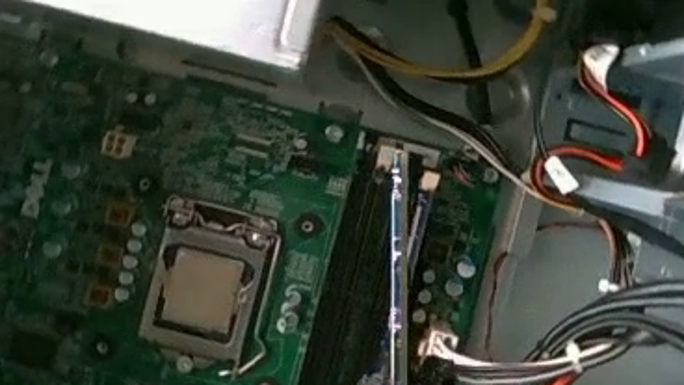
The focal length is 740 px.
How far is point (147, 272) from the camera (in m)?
0.327
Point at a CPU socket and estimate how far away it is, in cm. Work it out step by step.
Position in the image: (212, 274)
Opposite edges: (190, 356), (227, 208)
Span in the image = √((227 - 190)² + (356 - 208)²) = 153 px
True span ≈ 6.7 cm
Depth = focal length × true span / span in the image = 740 × 6.7 / 153 = 32.4 cm
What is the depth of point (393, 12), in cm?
34.4
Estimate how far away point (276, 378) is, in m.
0.329
